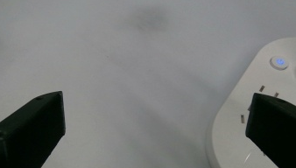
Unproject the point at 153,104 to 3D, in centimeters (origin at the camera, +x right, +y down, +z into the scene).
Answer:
(0.6, 2.4, 22.1)

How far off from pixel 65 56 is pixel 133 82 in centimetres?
11.2

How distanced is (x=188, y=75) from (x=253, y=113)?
0.481ft

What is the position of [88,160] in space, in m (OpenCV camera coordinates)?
(-0.063, 0.081, 0.198)

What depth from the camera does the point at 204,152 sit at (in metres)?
0.19

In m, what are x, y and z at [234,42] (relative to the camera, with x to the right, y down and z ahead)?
(0.110, -0.054, 0.251)

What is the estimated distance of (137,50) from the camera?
0.850 feet

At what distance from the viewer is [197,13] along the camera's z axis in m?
0.28

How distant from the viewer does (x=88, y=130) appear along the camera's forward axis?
21.3 cm

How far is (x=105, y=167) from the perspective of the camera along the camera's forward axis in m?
0.19

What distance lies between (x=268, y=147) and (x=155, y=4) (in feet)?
0.86

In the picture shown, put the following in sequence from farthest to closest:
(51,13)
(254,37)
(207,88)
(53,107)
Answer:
(51,13), (254,37), (207,88), (53,107)

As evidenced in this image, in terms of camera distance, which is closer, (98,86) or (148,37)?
(98,86)

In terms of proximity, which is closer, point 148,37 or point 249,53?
point 249,53

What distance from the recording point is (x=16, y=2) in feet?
1.10

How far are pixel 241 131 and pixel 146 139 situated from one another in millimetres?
90

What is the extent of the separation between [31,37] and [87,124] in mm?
182

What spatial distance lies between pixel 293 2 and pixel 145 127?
10.45 inches

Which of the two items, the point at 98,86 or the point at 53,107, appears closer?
the point at 53,107

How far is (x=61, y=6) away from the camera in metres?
0.32

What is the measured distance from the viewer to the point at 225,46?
24.9 cm

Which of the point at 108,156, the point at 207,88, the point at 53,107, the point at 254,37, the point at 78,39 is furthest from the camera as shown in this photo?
the point at 78,39

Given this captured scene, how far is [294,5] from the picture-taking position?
0.27m
